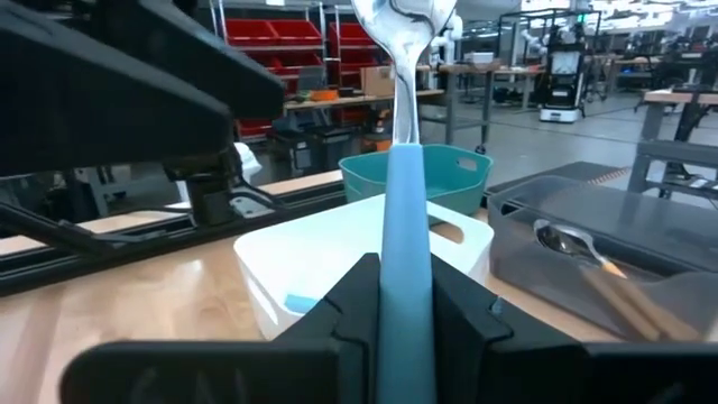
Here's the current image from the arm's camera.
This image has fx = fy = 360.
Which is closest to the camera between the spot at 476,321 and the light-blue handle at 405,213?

spot at 476,321

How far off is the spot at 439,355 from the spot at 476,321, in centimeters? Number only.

2.1

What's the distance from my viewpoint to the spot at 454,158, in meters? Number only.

0.582

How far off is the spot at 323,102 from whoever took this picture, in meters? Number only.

2.997

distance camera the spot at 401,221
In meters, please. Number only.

0.093

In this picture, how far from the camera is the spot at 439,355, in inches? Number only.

3.2

